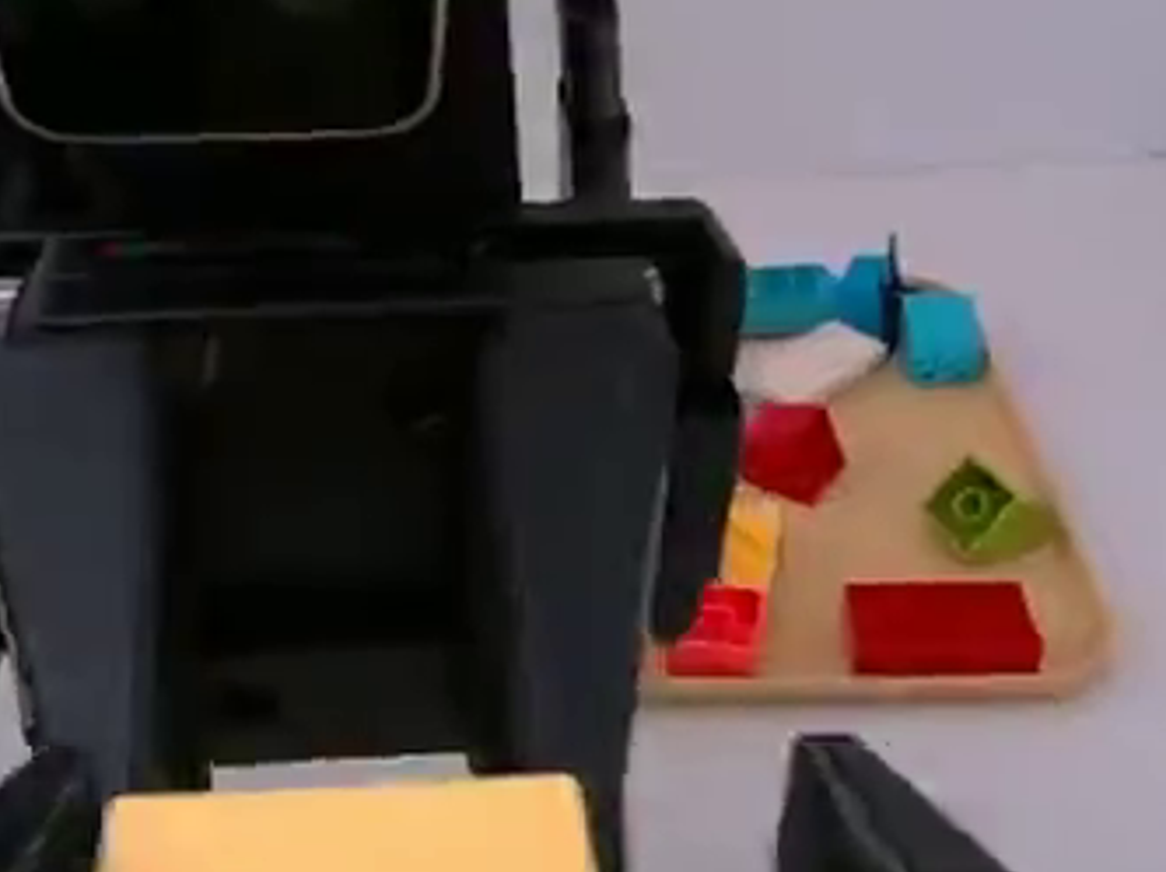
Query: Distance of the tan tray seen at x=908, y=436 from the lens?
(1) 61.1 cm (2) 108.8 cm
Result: (1) 61.1 cm
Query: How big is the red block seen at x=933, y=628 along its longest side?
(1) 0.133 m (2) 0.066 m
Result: (2) 0.066 m
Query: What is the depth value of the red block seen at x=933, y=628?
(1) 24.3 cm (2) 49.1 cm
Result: (2) 49.1 cm
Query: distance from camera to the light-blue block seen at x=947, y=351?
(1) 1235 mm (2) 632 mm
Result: (2) 632 mm
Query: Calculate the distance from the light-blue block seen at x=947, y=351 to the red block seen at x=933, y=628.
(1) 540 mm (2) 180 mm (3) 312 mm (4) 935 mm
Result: (2) 180 mm
